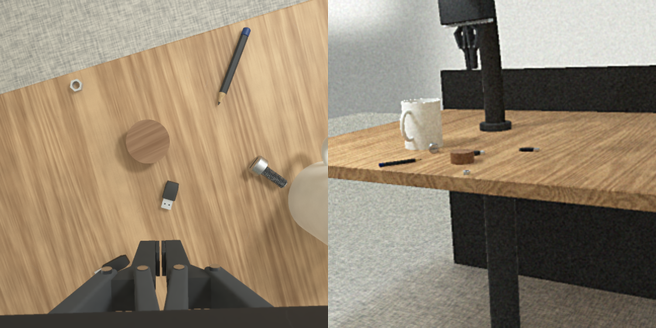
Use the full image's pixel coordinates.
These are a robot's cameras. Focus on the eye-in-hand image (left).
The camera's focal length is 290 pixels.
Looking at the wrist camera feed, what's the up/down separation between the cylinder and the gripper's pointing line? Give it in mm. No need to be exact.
About 66 mm up.

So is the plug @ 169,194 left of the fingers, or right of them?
I'd say right.

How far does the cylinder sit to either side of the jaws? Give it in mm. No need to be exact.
13 mm to the left to line up with the cylinder.

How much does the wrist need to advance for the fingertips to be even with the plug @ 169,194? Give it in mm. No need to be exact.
The plug @ 169,194 is 175 mm ahead.

